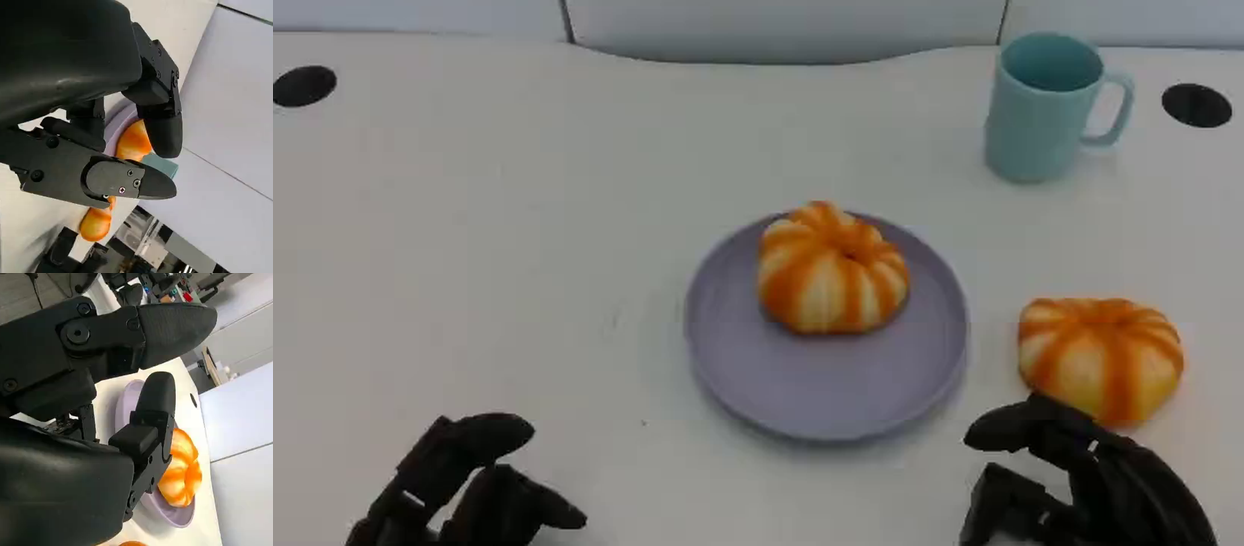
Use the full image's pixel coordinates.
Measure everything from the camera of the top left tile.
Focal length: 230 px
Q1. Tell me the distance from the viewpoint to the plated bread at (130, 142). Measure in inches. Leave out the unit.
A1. 15

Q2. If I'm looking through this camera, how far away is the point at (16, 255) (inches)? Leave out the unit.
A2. 11

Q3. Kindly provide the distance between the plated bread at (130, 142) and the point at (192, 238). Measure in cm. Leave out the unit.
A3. 67

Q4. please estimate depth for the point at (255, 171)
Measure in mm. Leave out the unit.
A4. 622

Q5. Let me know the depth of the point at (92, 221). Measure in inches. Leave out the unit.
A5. 17

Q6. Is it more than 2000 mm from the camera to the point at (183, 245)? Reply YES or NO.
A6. NO

